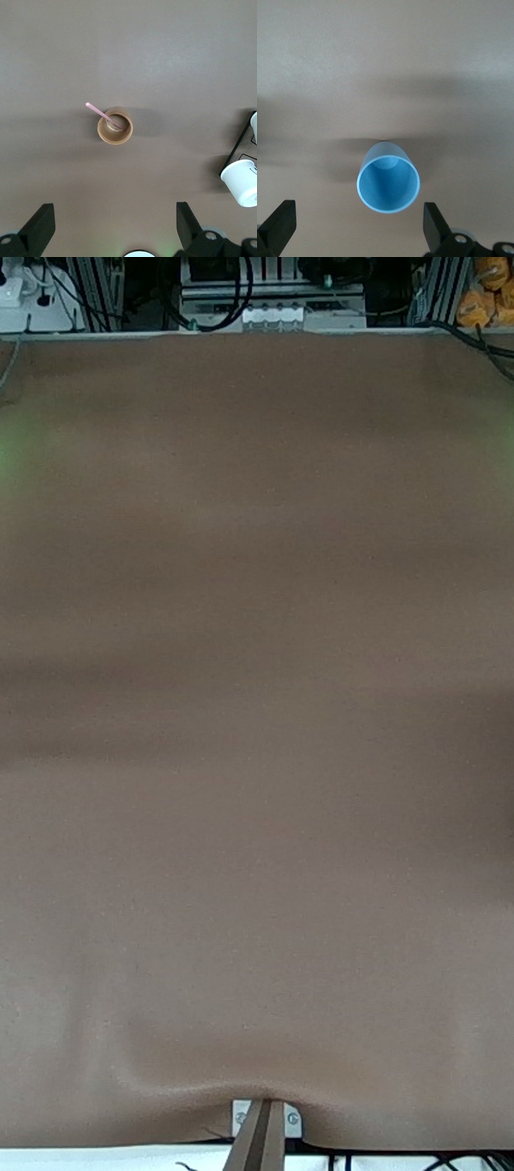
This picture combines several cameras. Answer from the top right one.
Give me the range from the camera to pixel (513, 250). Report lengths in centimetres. It's about 9.8cm away.
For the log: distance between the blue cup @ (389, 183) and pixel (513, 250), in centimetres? They're about 24.4cm apart.
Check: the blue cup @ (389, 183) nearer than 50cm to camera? Yes.
